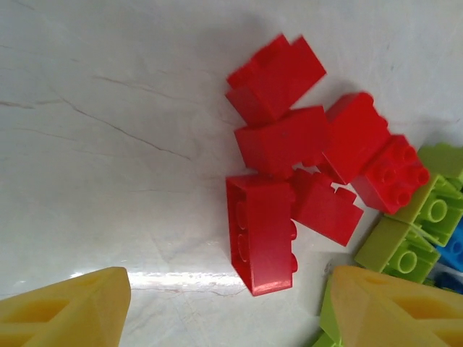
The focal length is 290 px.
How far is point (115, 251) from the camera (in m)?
0.13
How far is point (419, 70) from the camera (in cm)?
16.8
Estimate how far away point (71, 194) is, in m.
0.12
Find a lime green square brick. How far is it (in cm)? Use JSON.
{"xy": [443, 158], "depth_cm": 15.9}
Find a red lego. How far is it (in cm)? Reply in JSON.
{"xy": [283, 70], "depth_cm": 11.2}
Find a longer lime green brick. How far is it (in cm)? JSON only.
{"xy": [394, 251], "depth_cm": 15.1}
